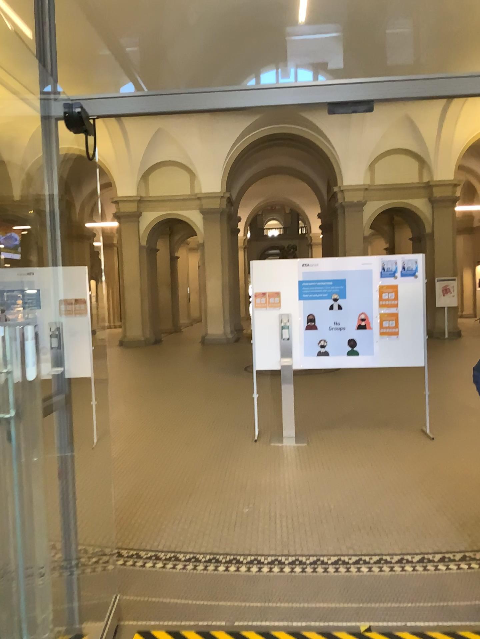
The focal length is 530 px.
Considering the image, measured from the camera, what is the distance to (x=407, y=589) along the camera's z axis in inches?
106

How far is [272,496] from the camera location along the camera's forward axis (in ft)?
13.3

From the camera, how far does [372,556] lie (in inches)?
119

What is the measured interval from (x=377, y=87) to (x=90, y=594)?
9.39 ft

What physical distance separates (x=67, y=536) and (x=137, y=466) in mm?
2876

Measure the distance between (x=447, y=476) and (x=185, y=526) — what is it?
216 cm

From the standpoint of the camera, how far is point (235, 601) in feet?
8.81

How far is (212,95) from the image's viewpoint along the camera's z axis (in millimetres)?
2357

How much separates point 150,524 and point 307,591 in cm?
131

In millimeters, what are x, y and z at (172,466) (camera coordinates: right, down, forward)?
(-598, 1391, 4793)

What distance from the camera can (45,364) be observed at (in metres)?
1.49

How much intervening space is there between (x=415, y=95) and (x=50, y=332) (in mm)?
1868

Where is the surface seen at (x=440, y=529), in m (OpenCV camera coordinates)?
(1.28, 1.38, 3.38)

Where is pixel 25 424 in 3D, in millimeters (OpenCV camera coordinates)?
(-585, 306, 1456)

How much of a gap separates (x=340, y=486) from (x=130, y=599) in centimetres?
199

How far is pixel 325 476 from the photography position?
444cm

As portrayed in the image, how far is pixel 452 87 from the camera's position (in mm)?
2328

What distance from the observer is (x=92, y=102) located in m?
2.43
